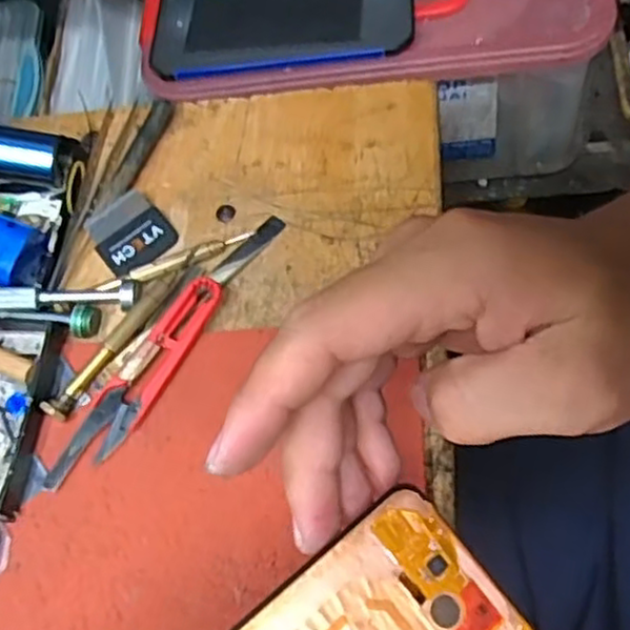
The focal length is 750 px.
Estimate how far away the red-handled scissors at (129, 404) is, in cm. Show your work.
Edge pixels: (214, 280), (53, 491)
Physical span across the view ≈ 12.7 cm
Span in the image = √((214 - 53)² + (491 - 280)²) = 265 px
Distance from the camera = focal length · physical span / span in the image = 750 · 12.7 / 265 = 35.9 cm
